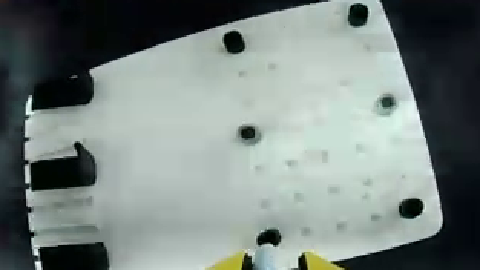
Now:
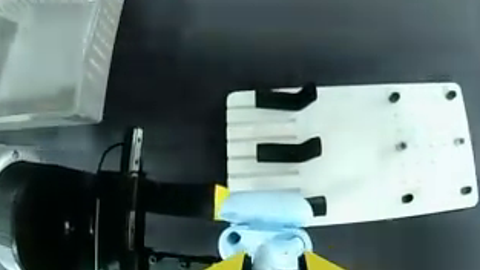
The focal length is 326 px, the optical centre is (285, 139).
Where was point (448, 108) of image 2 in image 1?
[356, 41]
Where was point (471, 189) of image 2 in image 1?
[422, 202]
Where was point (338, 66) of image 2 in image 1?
[154, 19]
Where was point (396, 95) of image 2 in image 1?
[236, 37]
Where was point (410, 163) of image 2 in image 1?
[274, 163]
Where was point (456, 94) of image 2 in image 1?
[369, 11]
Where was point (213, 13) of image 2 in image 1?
[37, 0]
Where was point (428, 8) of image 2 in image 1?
out of view
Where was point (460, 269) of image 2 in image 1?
out of view
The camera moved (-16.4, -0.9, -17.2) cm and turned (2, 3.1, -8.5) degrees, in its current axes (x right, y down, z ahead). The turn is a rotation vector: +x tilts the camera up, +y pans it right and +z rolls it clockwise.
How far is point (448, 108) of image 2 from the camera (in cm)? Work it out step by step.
In image 1: (356, 41)
Lens distortion: too large to triangulate
Estimated depth ≈ 37.2 cm
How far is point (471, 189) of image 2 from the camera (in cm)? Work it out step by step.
In image 1: (422, 202)
Lens distortion: too large to triangulate
Estimated depth ≈ 34.5 cm
